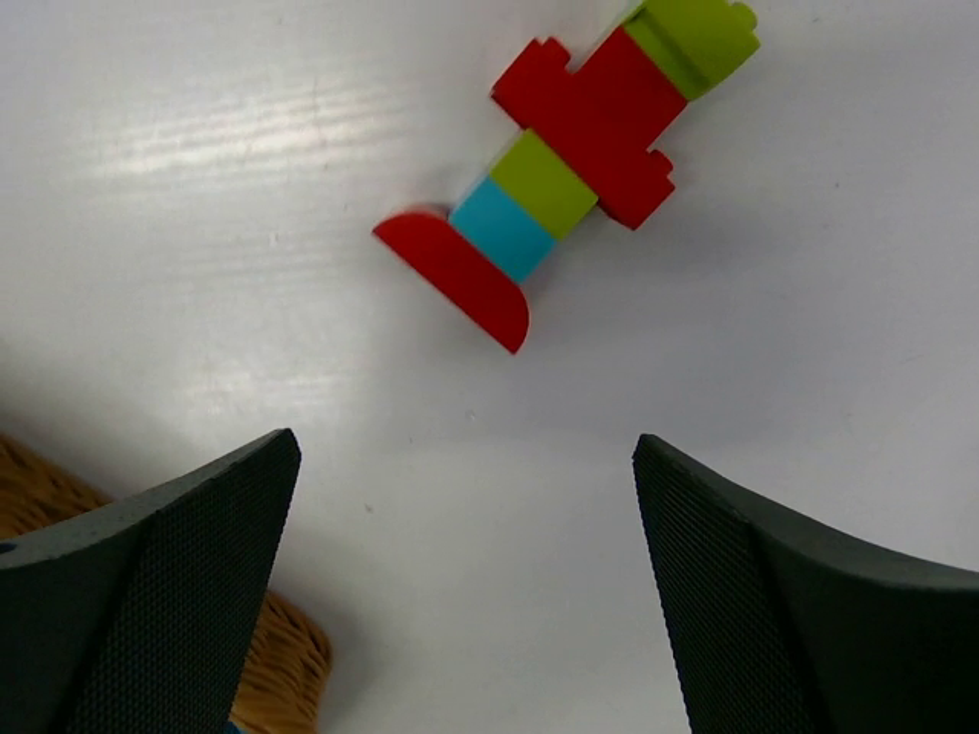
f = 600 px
[request] What's the minimum gripper opening that fits around the lime-green brick seen at x=531, y=175 in cm?
[reply] 1.9 centimetres
[request] What's the real length of the lime-green brick seen at x=531, y=175, longest dimension in cm?
[reply] 3.1 centimetres
